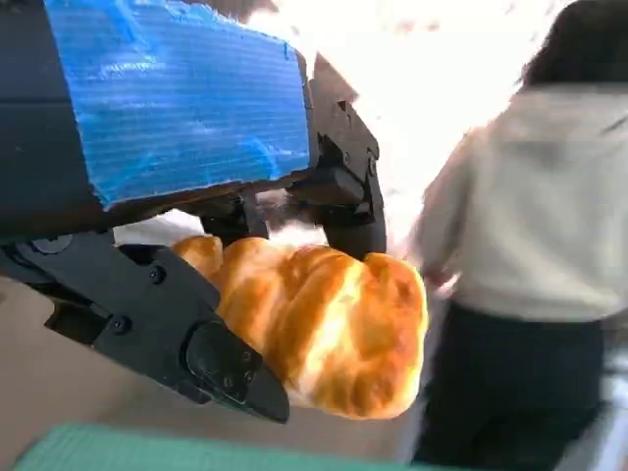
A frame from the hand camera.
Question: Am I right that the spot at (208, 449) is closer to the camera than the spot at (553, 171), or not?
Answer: Yes.

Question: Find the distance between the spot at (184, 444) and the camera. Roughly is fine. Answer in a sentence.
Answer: In this image, the depth of the spot at (184, 444) is roughly 394 millimetres.

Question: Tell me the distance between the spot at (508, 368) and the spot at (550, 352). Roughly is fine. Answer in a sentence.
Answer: As the crow flies, the spot at (508, 368) to the spot at (550, 352) is 79 millimetres.

